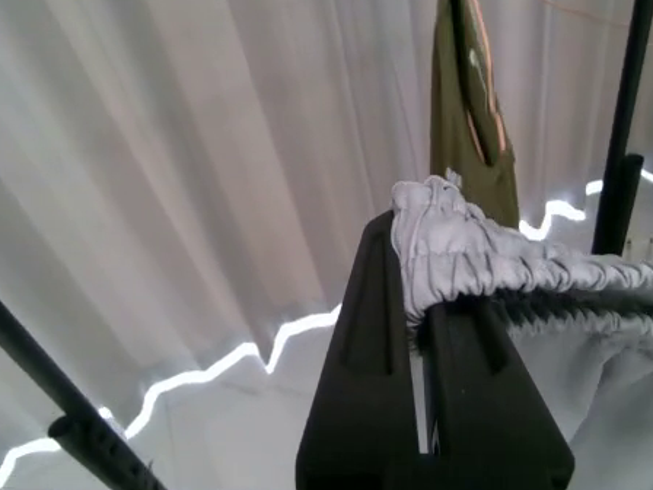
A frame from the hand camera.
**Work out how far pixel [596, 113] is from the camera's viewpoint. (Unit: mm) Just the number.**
1515

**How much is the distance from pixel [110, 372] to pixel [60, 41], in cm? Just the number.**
81.5

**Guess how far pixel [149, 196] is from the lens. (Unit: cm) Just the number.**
111.8

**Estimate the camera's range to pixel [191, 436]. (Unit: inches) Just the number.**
50.6

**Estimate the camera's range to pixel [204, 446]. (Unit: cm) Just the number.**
125.3

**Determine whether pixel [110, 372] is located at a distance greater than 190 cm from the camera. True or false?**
False.

